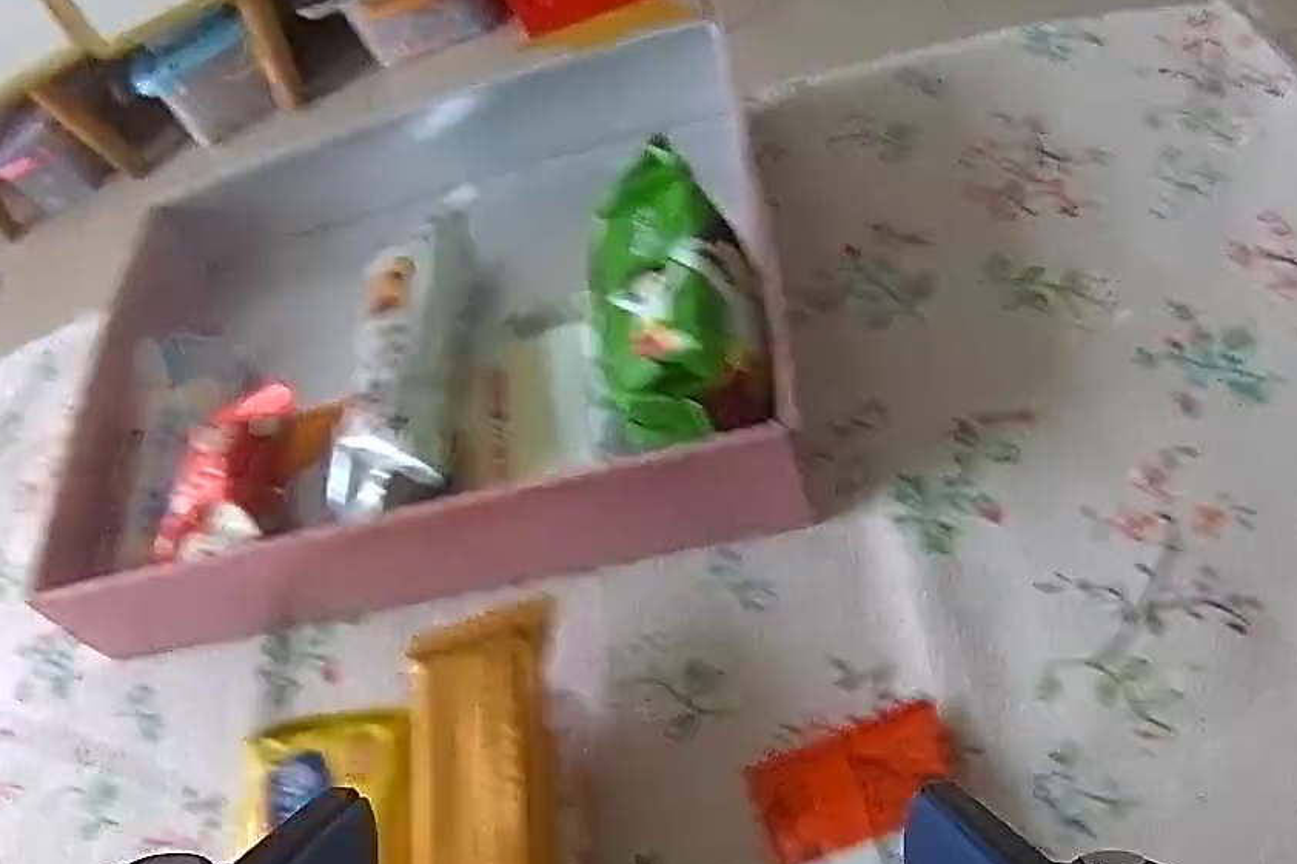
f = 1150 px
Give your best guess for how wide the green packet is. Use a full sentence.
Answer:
The breadth of the green packet is about 4.5 centimeters.
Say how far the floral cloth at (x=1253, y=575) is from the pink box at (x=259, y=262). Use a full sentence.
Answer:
The direct distance between the floral cloth at (x=1253, y=575) and the pink box at (x=259, y=262) works out to 37.8 centimeters.
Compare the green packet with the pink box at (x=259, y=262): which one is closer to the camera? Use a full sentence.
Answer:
Comparing how far the green packet and the pink box at (x=259, y=262) are from the camera, the nearer is the green packet.
